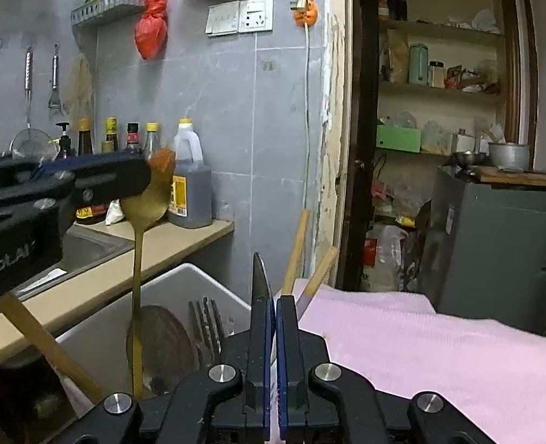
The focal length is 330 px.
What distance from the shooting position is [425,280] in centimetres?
136.2

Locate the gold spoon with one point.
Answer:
(135, 269)

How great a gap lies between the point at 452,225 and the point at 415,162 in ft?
3.13

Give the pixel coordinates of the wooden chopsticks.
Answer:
(297, 252)

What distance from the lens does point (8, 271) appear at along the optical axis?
0.07m

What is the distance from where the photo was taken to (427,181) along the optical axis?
1834mm

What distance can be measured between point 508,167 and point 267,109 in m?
0.99

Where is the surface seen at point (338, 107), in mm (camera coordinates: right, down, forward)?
(143, -245, 680)

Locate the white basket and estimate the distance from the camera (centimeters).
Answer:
(184, 289), 20.7 centimeters

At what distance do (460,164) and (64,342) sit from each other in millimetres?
1423

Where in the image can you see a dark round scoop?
[161,343]

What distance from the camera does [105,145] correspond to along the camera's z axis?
2.603 ft

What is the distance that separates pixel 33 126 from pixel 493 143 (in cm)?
163.8

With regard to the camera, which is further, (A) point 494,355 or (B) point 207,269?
(B) point 207,269

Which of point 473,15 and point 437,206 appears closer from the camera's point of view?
point 437,206

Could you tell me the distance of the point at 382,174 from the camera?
76.42 inches

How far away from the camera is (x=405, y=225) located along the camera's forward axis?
5.813 feet

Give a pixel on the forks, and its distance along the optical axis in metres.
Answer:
(207, 323), 0.213 metres

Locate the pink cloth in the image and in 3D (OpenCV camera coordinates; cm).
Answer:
(454, 371), at (21.0, 17.2, 31.5)

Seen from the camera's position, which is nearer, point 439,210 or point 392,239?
point 439,210

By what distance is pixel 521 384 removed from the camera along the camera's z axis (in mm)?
278

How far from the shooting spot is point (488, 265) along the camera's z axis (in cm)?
92.8

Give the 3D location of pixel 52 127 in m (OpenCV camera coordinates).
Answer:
(-0.646, -0.279, 0.798)
